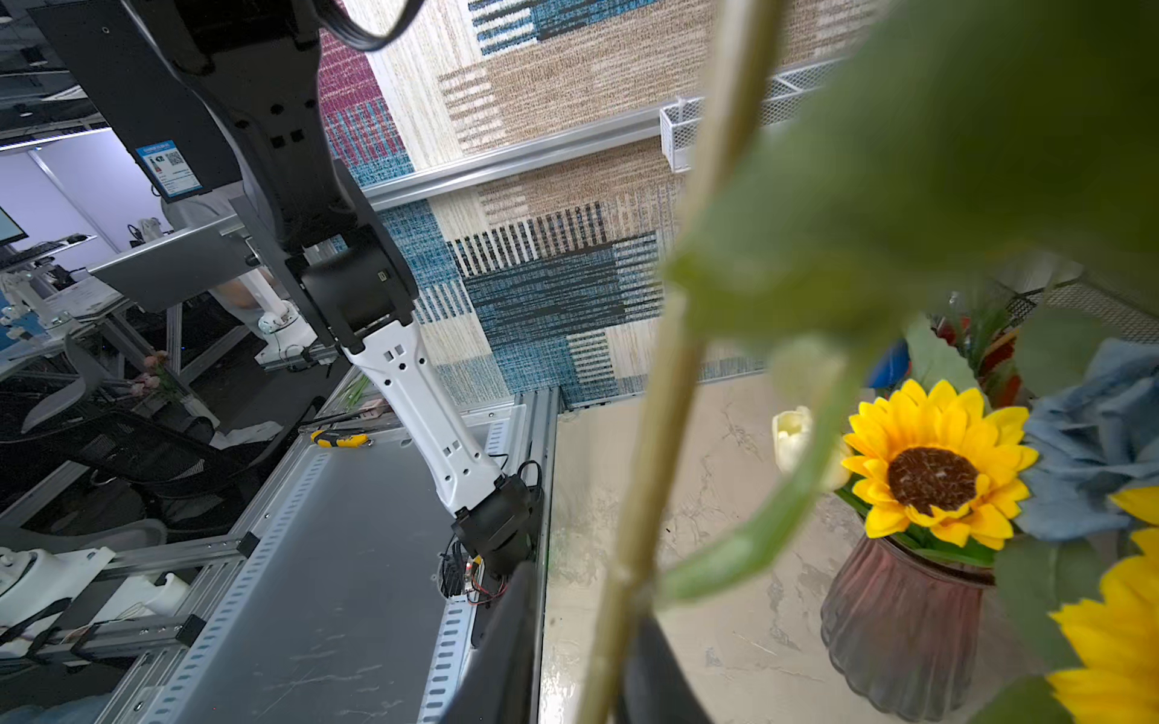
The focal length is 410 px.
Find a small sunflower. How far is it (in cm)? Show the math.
Location: (933, 477)
Edges: (932, 533), (947, 382)
Apparent size = √((947 - 932)² + (533 - 382)²) = 152 px
Real size ≈ 7.0 cm
Depth = focal length × real size / apparent size = 410 × 7.0 / 152 = 18.9 cm
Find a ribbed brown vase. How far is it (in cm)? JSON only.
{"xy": [897, 633], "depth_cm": 29.3}
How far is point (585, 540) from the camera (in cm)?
53.7
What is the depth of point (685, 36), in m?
0.489
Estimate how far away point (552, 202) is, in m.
0.604
